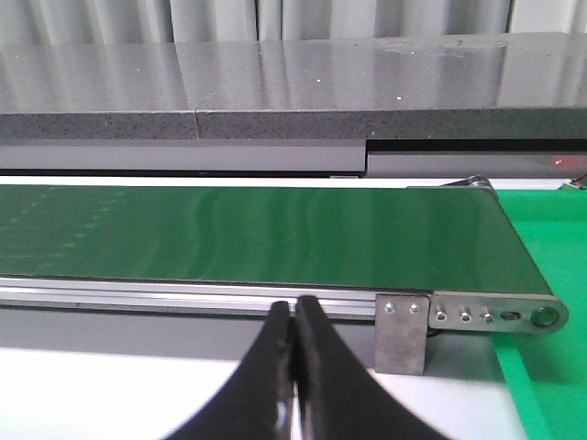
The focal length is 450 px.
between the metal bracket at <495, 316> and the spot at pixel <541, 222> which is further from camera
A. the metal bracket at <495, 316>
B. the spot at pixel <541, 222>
B
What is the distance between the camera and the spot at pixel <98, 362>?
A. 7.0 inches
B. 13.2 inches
B
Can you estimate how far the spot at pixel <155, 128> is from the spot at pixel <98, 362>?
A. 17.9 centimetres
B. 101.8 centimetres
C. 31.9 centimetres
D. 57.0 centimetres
C
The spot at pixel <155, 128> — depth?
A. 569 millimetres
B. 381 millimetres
A
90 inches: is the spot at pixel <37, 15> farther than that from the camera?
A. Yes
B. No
B
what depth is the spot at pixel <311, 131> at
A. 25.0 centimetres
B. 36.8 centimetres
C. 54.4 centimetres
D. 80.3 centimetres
C
